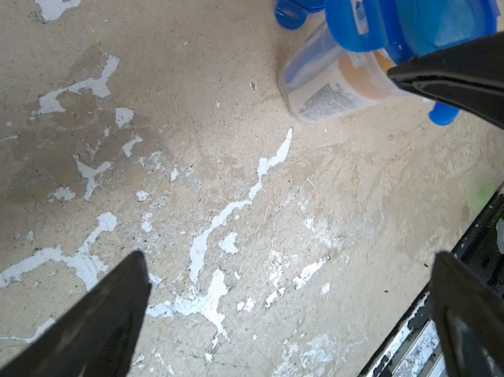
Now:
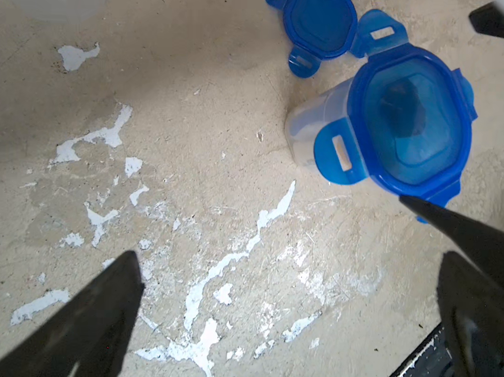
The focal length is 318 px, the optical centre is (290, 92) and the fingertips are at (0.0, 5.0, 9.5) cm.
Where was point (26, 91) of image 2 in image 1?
[1, 41]
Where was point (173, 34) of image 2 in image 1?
out of view
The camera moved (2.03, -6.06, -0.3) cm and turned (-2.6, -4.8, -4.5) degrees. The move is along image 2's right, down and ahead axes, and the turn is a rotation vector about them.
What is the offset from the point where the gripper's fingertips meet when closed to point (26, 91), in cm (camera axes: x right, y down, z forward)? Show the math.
In image 1: (1, 41)
Lens distortion: small
Without the rotation = (1, 41) rotated by (2.6, 4.8, 4.5) degrees = (49, 10)
Parallax in y = 10 - 91 = -81 px
Pixels from centre = 10 - 92 = -82 px
Depth = (focal length * move down - pixels from centre * move ahead) / parallax = (318 * (-6.06) - (-82) * (-0.3)) / (-81) = (-1927.08 - 24.6) / (-81) = -1951.68 / (-81) = 24.1 cm
Right of the camera = (x - centre x) * depth / focal length = (26 - 290) * 24.1 / 318 = -20.0 cm
Down from the camera = (y - centre y) * depth / focal length = (91 - 92) * 24.1 / 318 = -0.1 cm
From the fingertips = (right, down, depth) - fingertips = (-20.0, -0.1, 24.1) - (0.0, 5.0, 9.5) = (-20.0, -5.1, 14.6) cm
Between the fingers? no
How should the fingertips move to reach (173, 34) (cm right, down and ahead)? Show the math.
In image 1: out of view, so can't triangulate
Estimated depth ~ 29.5 cm
Right of the camera ~ -10.8 cm
Down from the camera ~ -5.1 cm
From the fingertips = (right, down, depth) - fingertips = (-10.8, -5.1, 29.5) - (0.0, 5.0, 9.5) = (-10.8, -10.1, 20.0) cm
Between the fingers? no
